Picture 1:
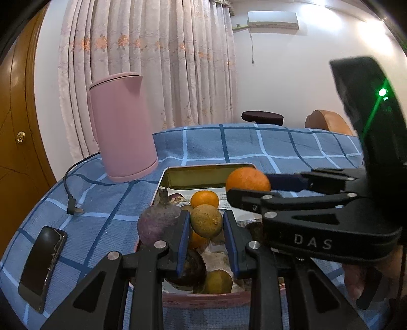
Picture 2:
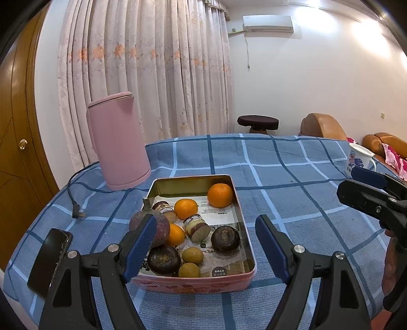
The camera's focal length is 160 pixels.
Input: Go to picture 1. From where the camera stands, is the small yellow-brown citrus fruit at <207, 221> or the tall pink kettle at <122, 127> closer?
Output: That's the small yellow-brown citrus fruit.
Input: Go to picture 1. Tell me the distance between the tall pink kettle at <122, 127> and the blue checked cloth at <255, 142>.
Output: About 328 mm.
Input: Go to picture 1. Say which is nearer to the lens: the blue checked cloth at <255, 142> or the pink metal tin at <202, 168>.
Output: The nearer one is the pink metal tin.
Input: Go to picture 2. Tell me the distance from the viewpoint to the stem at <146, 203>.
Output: About 171 mm from the camera.
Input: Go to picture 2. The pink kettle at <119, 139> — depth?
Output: I'd say 307 mm.
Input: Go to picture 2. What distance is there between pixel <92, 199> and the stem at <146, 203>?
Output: ~245 mm
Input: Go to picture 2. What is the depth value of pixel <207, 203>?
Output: Looks like 294 mm.
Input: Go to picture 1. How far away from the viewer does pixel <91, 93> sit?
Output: Depth: 217 mm.
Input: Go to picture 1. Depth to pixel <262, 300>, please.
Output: Roughly 41 mm.
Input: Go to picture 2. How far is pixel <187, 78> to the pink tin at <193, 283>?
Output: roughly 1641 mm
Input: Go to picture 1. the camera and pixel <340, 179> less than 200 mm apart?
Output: yes
